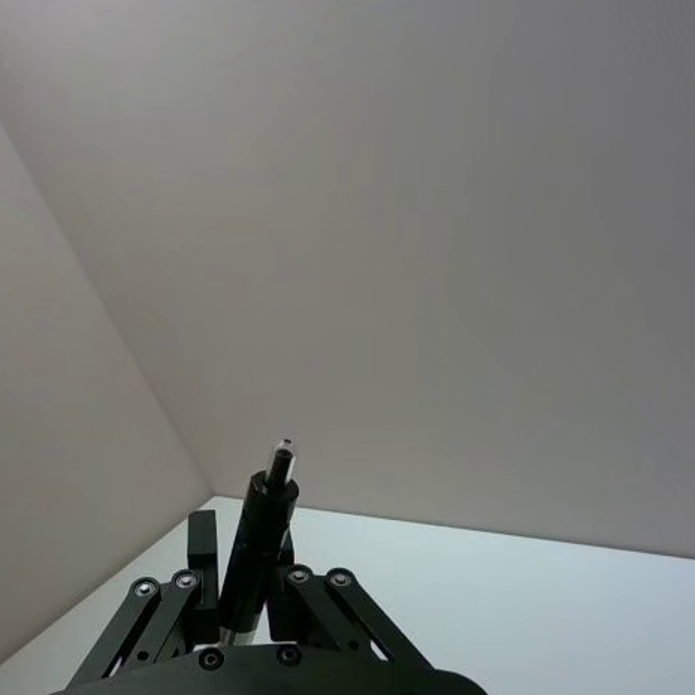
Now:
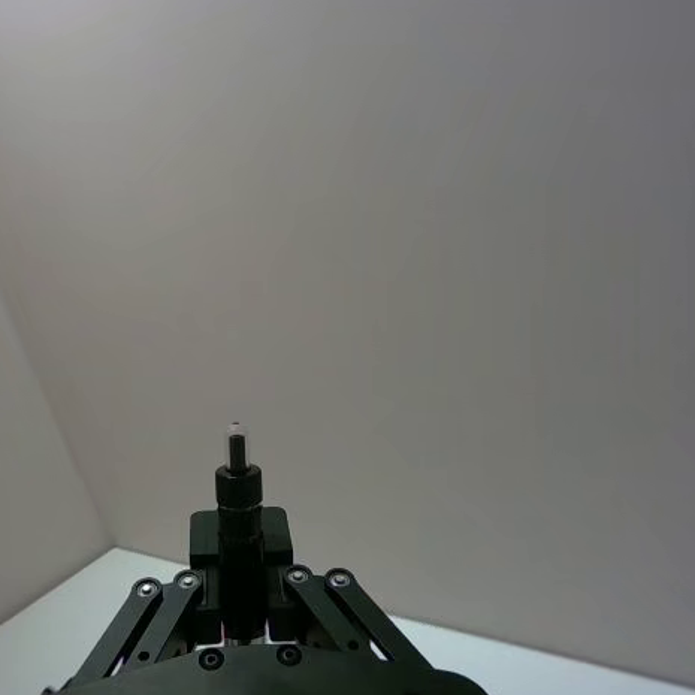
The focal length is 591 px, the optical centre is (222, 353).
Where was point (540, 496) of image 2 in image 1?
[679, 381]
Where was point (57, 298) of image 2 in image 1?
[127, 250]
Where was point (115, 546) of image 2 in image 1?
[214, 494]
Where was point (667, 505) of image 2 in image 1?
out of view
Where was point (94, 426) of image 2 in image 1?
[179, 376]
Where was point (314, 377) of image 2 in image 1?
[403, 287]
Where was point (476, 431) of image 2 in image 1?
[595, 317]
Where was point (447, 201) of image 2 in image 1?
[544, 53]
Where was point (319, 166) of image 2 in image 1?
[388, 47]
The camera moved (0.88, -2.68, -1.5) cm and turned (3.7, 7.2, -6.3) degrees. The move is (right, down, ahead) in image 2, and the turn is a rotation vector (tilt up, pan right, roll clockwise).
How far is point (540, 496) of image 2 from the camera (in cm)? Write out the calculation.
Match in image 1: (679, 381)
Lens distortion: too large to triangulate
Depth ≈ 36.6 cm
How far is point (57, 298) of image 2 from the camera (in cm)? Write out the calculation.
Match in image 1: (127, 250)
Lens distortion: small
Without the rotation = (127, 250) rotated by (-3.7, -7.2, 6.3) degrees = (60, 273)
Parallax in y = 273 − 298 = -25 px
Pixels from centre = 273 − 353 = -80 px
Depth = (focal length × move down − pixels from centre × move ahead) ÷ parallax = (591 × (-2.68) − (-80) × (-1.5)) ÷ (-25) = (-1583.88 − 120) ÷ (-25) = -1703.88 ÷ (-25) = 68.2 cm
